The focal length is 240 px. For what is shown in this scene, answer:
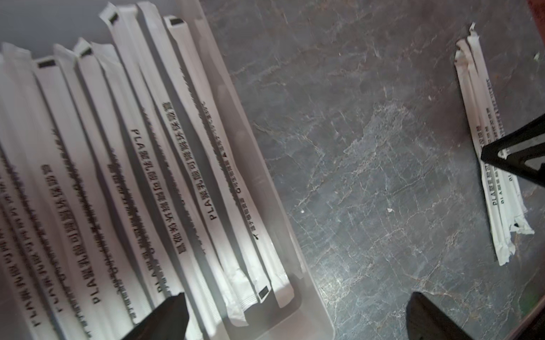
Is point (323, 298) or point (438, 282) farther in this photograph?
point (438, 282)

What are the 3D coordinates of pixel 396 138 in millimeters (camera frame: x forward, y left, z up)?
(248, -136, 32)

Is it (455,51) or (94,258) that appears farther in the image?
(455,51)

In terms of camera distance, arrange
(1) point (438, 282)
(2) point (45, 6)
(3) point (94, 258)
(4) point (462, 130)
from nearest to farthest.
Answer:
1. (3) point (94, 258)
2. (2) point (45, 6)
3. (1) point (438, 282)
4. (4) point (462, 130)

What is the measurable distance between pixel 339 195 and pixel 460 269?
0.544 feet

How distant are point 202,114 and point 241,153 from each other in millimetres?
42

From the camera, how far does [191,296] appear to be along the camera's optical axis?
0.585 ft

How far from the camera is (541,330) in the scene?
0.801ft

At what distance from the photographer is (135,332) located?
0.08 m

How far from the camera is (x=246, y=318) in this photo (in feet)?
0.61

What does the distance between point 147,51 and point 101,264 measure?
0.484 feet

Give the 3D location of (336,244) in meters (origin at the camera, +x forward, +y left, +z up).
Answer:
(0.217, -0.060, -0.065)

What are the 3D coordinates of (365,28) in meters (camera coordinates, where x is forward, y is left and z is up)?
(0.259, -0.104, 0.149)

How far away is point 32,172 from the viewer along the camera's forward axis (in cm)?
16.9

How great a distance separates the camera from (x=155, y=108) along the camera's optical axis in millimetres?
191

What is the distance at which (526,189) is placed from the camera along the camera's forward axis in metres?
0.28

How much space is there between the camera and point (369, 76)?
0.823 feet

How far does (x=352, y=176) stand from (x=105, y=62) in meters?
0.22

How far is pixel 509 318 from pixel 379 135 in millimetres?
252

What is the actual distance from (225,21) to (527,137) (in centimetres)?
29.1

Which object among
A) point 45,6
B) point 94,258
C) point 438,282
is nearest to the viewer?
point 94,258

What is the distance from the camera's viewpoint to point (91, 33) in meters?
0.20

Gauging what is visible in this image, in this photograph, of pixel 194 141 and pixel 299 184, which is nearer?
pixel 194 141
